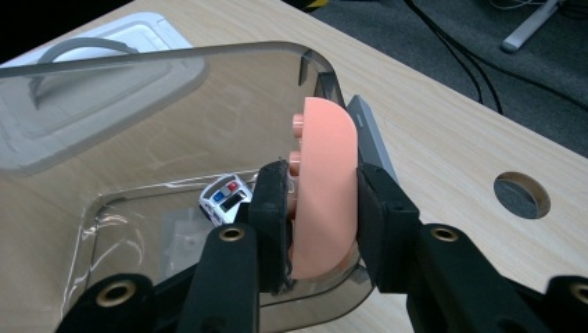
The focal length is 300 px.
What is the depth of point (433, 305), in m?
0.065
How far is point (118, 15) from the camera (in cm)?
42.0
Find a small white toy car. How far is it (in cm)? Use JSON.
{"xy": [228, 192], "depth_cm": 23.1}
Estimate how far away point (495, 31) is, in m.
1.431
